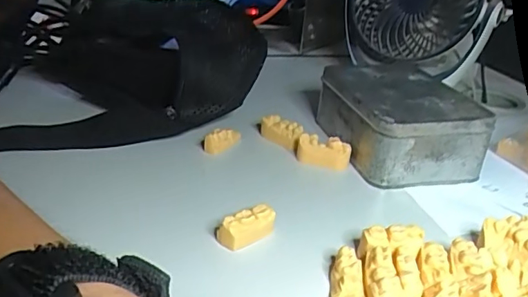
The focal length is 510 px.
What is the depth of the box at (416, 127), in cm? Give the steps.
Edge pixels: (316, 121), (496, 121)
Real span ≈ 14.3 cm
Span in pixels = 496 - 316 = 180 px
Depth = focal length · real span / span in pixels = 510 · 14.3 / 180 = 40.5 cm
